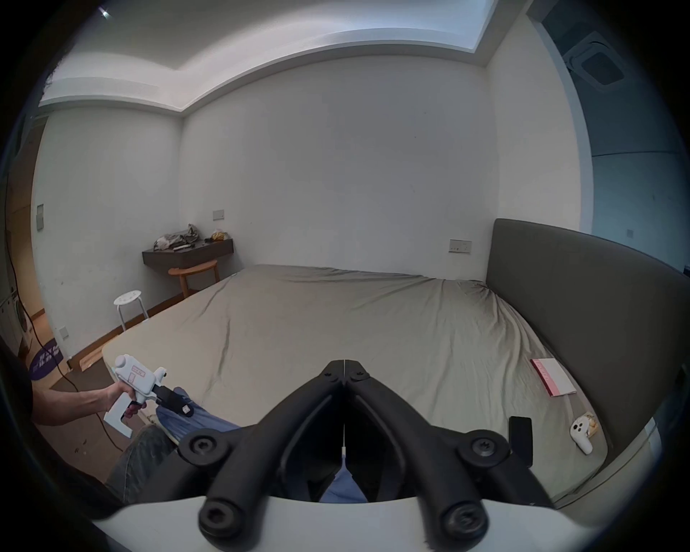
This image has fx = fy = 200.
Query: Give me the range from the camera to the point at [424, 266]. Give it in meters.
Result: 1.467 meters
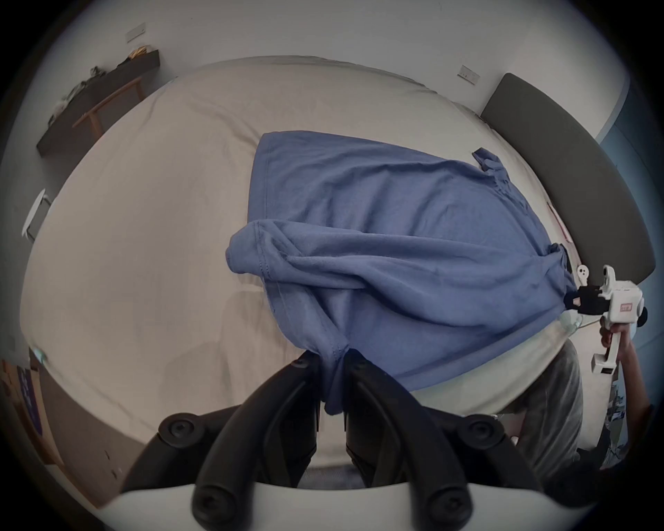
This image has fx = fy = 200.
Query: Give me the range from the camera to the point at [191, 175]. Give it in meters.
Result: 0.200 meters
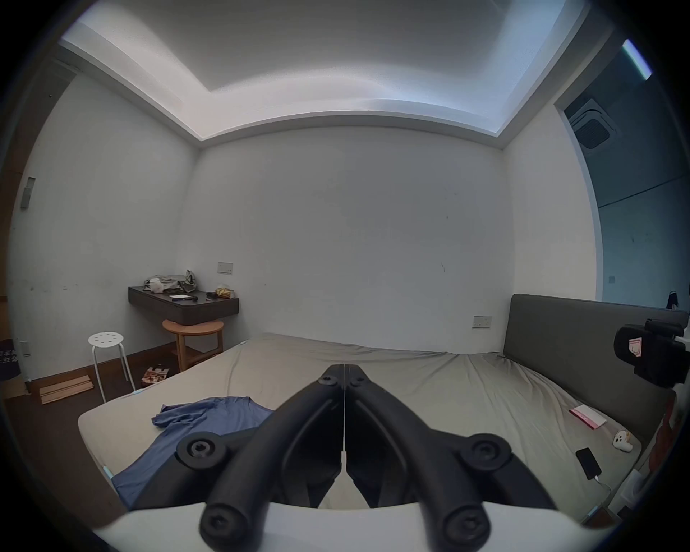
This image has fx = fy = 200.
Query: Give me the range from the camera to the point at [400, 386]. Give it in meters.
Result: 0.901 meters
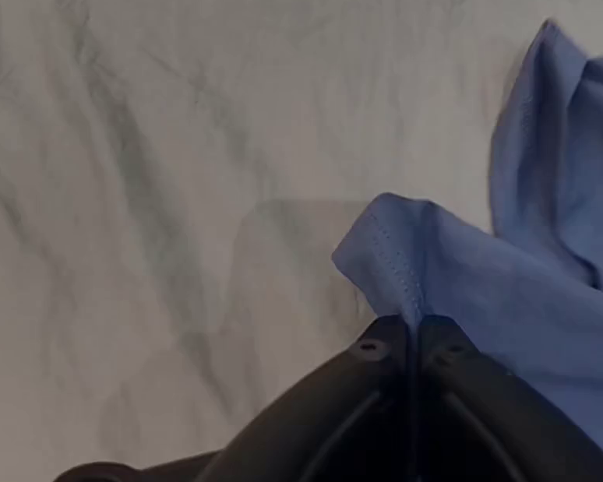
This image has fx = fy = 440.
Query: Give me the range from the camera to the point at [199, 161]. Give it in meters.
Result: 0.149 meters
